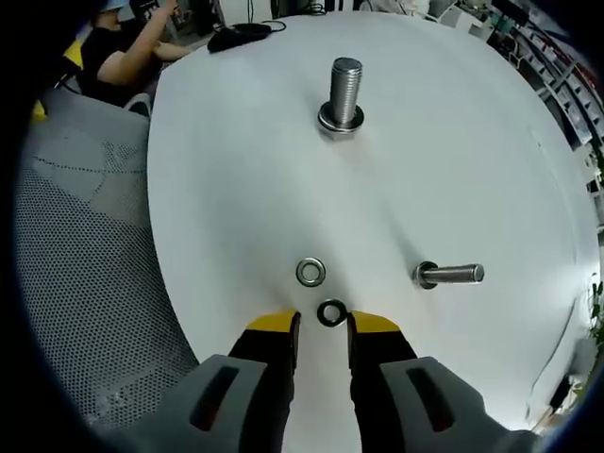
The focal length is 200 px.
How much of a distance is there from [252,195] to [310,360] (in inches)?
5.08

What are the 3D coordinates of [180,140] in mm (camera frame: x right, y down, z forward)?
(-143, -93, 165)

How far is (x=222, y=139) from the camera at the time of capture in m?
0.160

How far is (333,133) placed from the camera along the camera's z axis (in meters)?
0.143

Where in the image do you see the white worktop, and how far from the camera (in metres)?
[472,170], 0.147 metres

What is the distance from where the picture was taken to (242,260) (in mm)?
135

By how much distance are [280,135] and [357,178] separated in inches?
2.98

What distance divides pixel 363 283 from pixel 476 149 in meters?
0.194

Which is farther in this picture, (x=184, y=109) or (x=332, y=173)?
(x=184, y=109)

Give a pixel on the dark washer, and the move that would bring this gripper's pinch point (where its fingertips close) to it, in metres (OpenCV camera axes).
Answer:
(330,311), offset (0.001, 0.003, -0.003)

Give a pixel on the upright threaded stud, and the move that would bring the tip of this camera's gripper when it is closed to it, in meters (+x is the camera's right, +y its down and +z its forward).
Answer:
(343,93), offset (0.009, -0.143, -0.018)

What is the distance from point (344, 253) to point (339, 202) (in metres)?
0.037

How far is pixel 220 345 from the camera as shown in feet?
0.394

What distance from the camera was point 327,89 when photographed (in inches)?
6.73

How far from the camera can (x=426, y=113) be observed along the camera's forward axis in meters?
0.163

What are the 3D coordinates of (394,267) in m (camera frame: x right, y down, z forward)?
(0.058, 0.029, 0.130)

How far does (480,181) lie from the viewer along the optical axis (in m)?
0.144

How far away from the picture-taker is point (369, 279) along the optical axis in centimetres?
12.9

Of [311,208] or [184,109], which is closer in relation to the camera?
[311,208]

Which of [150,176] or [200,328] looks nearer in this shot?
[200,328]

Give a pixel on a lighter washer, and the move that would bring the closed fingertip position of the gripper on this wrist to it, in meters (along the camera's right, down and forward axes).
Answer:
[310, 273], offset (-0.013, -0.024, 0.004)
